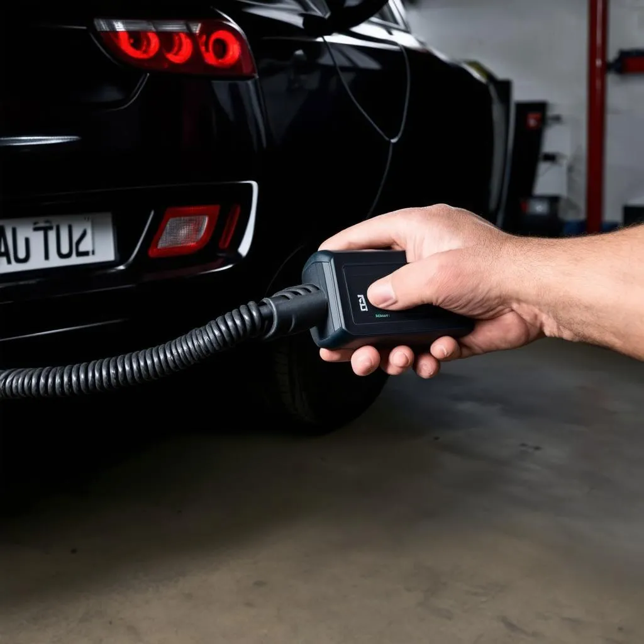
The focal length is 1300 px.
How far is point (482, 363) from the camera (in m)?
4.93
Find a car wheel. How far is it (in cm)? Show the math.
Location: (314, 387)
Edges: (266, 370), (368, 406)
Apparent size = √((368 − 266)² + (406 − 370)²) = 108 px
Real size ≈ 29.8 cm
Depth = focal length × real size ÷ apparent size = 1300 × 29.8 ÷ 108 = 358.7 cm
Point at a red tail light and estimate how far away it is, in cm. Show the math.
Location: (179, 46)
Edges: (99, 33), (251, 55)
Apparent size = √((251 − 99)² + (55 − 33)²) = 154 px
Real size ≈ 33.5 cm
Depth = focal length × real size ÷ apparent size = 1300 × 33.5 ÷ 154 = 282.8 cm
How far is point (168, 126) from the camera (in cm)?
277.9
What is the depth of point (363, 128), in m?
3.33
